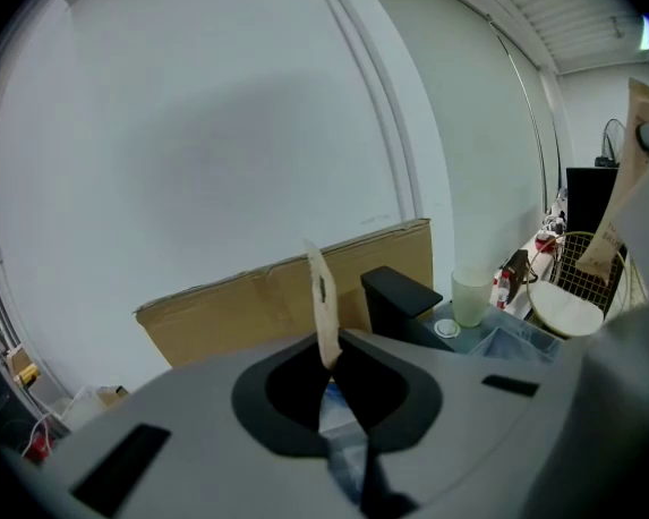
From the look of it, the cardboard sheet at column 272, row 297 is 0.27 m from the camera.
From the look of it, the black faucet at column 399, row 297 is 0.16 m from the camera.
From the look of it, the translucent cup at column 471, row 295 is 0.23 m from the camera.
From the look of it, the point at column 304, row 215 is 0.28 m from the camera.
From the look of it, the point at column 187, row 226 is 0.24 m from the camera.
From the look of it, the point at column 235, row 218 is 0.26 m from the camera.
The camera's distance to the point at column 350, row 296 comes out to 0.30 m.
